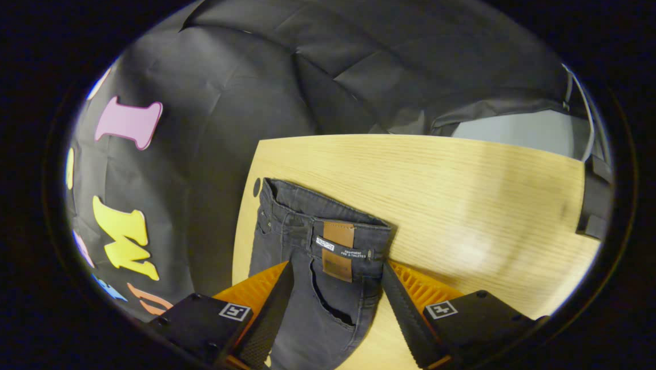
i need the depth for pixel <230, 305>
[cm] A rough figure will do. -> 6
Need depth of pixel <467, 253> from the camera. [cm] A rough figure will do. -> 10
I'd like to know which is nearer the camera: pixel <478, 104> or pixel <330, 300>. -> pixel <330, 300>
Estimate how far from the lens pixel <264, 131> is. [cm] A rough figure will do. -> 57
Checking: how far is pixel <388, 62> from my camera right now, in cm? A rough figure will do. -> 50
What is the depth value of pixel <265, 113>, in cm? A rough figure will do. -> 55
